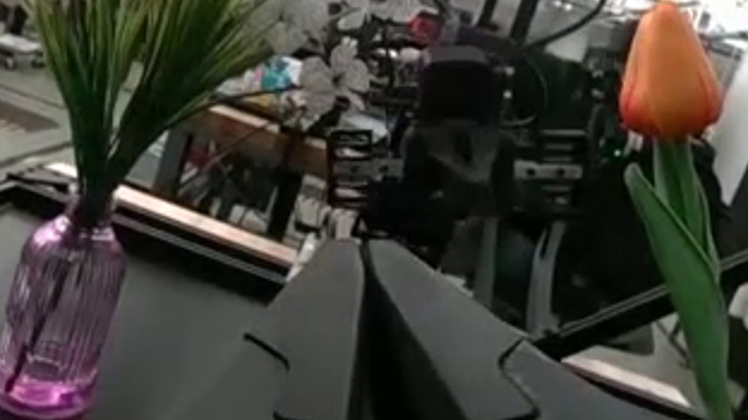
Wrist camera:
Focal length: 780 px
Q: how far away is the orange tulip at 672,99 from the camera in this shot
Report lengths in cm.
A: About 25.0 cm.
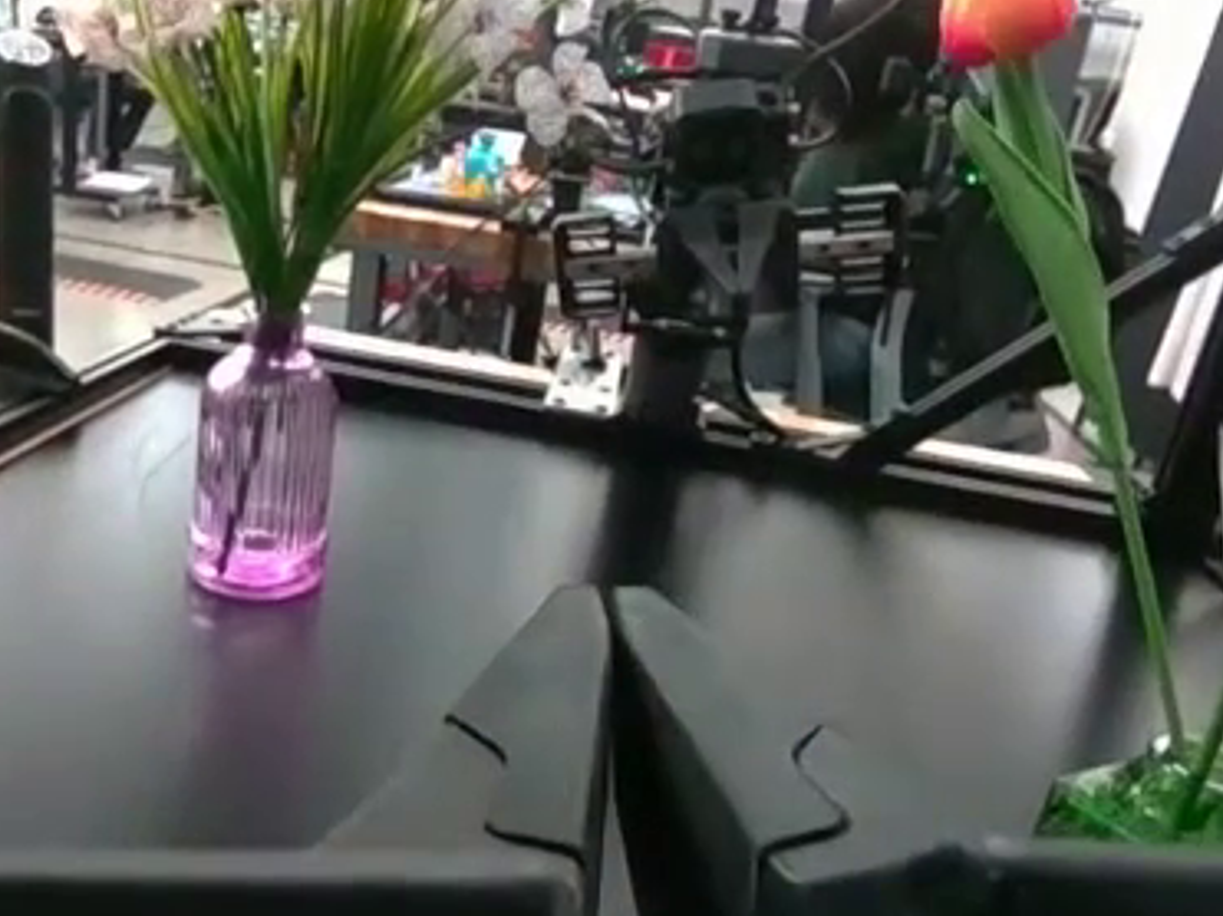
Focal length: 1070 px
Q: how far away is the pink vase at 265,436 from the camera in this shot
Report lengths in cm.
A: About 46.4 cm.
